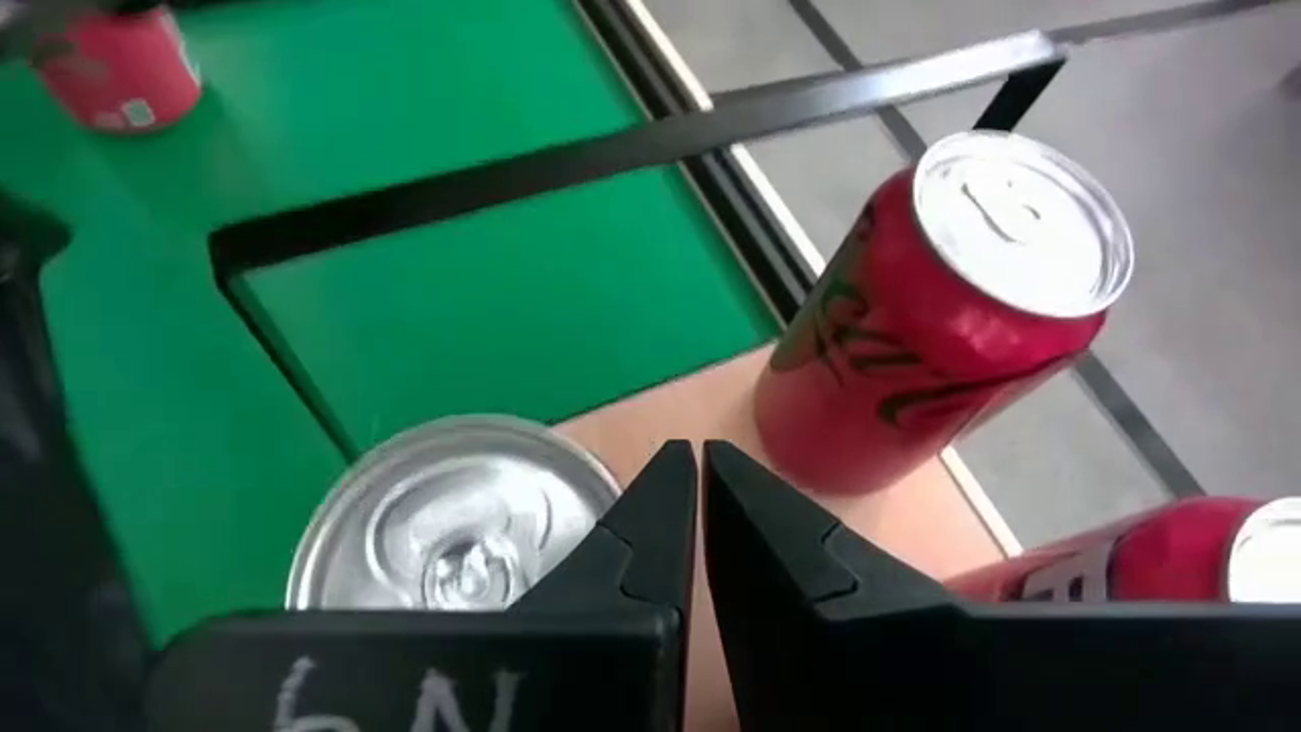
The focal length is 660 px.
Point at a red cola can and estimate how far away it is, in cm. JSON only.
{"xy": [972, 281], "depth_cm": 14.5}
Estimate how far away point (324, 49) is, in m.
0.386
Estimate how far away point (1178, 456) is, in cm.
133.7
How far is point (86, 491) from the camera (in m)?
0.100
